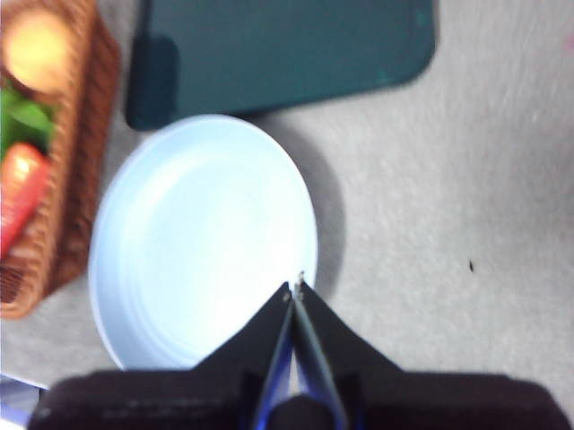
Query: Tell me the distance from the viewpoint to the blue plate at (198, 243). Report lengths in inches.
Result: Around 12.3 inches.
Query: Is the spot at pixel (418, 160) set back farther from the camera than the spot at pixel (57, 55)?
Result: No.
Query: Is the spot at pixel (390, 350) nearer the camera than the spot at pixel (344, 124) is?
Result: Yes.
Query: What's the straight distance from the spot at pixel (38, 362) over to the blue plate at (198, 243)? Report lengths in inches.
Result: Around 8.7 inches.
